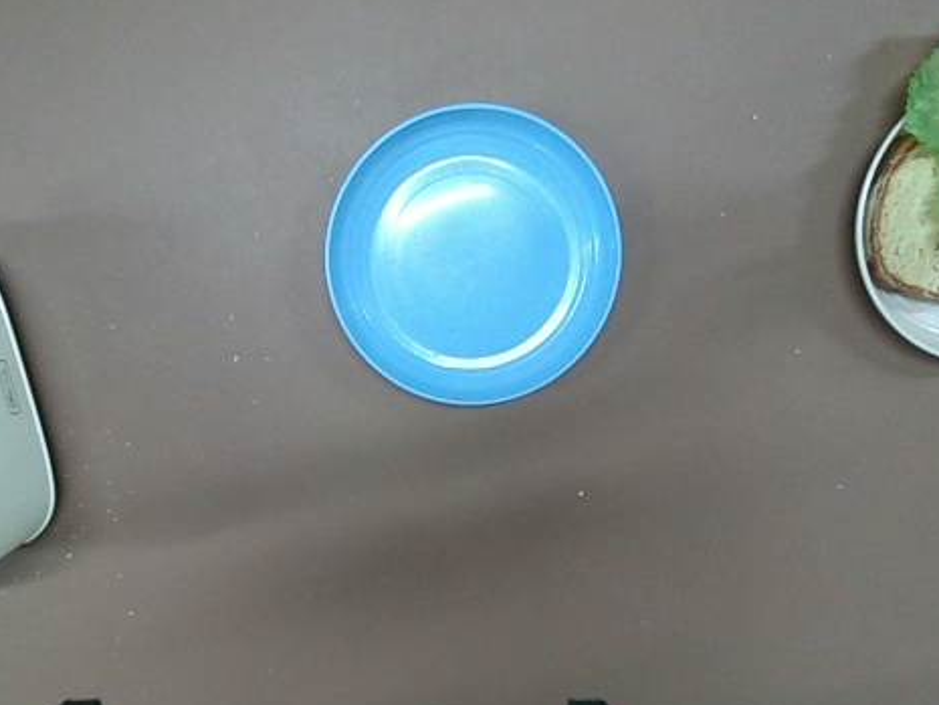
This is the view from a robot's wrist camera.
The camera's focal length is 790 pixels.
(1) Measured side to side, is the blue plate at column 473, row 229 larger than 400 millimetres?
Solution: no
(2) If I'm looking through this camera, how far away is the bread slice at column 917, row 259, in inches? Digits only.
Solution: 20.5
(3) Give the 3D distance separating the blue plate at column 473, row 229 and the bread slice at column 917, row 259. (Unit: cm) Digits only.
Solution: 29.8
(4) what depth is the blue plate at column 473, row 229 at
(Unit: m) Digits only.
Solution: 0.536
